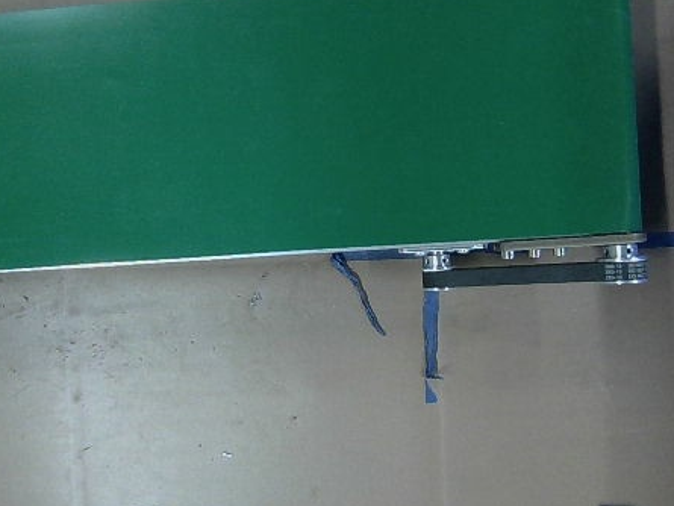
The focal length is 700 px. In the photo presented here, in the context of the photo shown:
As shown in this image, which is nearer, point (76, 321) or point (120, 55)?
point (120, 55)

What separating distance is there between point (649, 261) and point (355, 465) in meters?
0.234

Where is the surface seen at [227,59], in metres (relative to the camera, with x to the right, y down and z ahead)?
(-0.062, -0.109, 0.400)

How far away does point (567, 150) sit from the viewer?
390 mm

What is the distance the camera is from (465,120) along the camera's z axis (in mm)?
392

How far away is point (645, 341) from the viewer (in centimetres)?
45.8

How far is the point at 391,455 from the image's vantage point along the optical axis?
46.8cm

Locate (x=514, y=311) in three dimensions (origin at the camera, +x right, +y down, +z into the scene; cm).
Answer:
(11.6, 3.8, 46.3)

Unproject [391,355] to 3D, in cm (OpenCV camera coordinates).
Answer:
(3.6, 6.8, 46.8)

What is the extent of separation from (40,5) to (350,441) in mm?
363

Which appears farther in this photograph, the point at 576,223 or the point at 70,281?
the point at 70,281

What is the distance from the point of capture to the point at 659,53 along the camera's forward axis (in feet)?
1.494

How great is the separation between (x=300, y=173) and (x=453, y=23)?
118mm

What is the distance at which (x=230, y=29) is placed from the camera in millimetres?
399

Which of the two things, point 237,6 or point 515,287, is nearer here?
point 237,6

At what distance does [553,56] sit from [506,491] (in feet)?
0.903

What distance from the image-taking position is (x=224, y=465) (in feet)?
1.559

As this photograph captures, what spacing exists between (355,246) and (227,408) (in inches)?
6.29

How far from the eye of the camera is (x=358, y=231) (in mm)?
395

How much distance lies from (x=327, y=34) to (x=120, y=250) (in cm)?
17.0

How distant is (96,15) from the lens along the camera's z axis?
1.324ft
